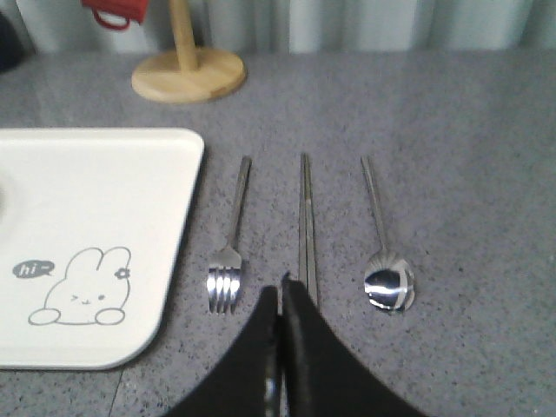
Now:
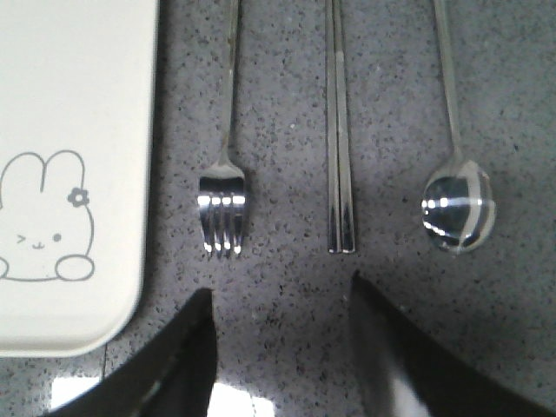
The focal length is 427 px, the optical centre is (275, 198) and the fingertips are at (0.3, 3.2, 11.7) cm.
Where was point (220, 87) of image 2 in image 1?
[230, 216]
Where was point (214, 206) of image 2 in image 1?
[218, 275]
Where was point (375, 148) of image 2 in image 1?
[332, 250]
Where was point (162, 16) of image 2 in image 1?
[198, 182]
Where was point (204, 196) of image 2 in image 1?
[212, 270]
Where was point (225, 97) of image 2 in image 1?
[233, 221]
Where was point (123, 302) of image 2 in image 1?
[142, 337]
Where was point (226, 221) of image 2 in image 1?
[226, 285]
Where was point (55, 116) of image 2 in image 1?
[116, 228]
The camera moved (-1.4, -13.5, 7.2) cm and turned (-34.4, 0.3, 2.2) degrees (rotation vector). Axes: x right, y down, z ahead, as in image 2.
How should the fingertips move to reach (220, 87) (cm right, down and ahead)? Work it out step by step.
Match in image 1: (230, 216)
Lens distortion: small
Without the rotation = (230, 216) rotated by (34.4, -0.3, -2.2) degrees = (215, -66)
Disparity in y = -66 − 87 = -153 px
Pixels from centre = -66 − 198 = -264 px
Depth = (focal length × move down − pixels from centre × move ahead) / disparity = (427 × (-13.5) − (-264) × 7.2) / (-153) = (-5764.5 − (-1900.8)) / (-153) = -3863.7 / (-153) = 25.3 cm
Right of the camera = (x − centre x) × depth / focal length = (220 − 275) × 25.3 / 427 = -3.3 cm
Down from the camera = (y − centre y) × depth / focal length = (87 − 198) × 25.3 / 427 = -6.6 cm
Offset = (right, down, depth) − fingertips = (-3.3, -6.6, 25.3) − (0.3, 3.2, 11.7) = (-3.6, -9.8, 13.6) cm
Is that point where the fingertips would close? no
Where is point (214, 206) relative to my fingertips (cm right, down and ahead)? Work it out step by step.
Match in image 1: (218, 275)
Lens distortion: small
Without the rotation = (218, 275) rotated by (34.4, -0.3, -2.2) degrees = (209, 9)
Disparity in y = 9 − 206 = -197 px
Pixels from centre = 9 − 198 = -189 px
Depth = (focal length × move down − pixels from centre × move ahead) / disparity = (427 × (-13.5) − (-189) × 7.2) / (-197) = (-5764.5 − (-1360.8)) / (-197) = -4403.7 / (-197) = 22.4 cm
Right of the camera = (x − centre x) × depth / focal length = (214 − 275) × 22.4 / 427 = -3.2 cm
Down from the camera = (y − centre y) × depth / focal length = (206 − 198) × 22.4 / 427 = 0.4 cm
Offset = (right, down, depth) − fingertips = (-3.2, 0.4, 22.4) − (0.3, 3.2, 11.7) = (-3.5, -2.8, 10.7) cm
Is that point where the fingertips would close? no
